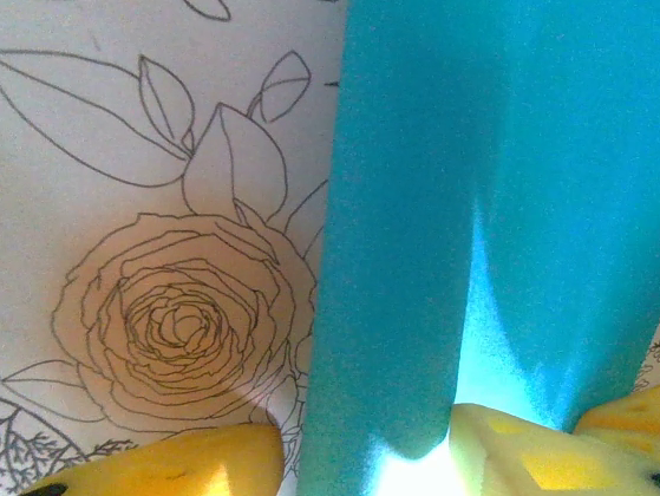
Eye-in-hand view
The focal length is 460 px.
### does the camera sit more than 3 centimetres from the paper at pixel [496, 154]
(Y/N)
Y.

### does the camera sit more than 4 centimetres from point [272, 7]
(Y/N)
Y.

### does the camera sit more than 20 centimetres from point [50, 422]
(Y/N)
N.

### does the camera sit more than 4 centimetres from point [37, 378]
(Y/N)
Y.

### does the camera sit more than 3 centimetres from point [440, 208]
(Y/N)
Y.

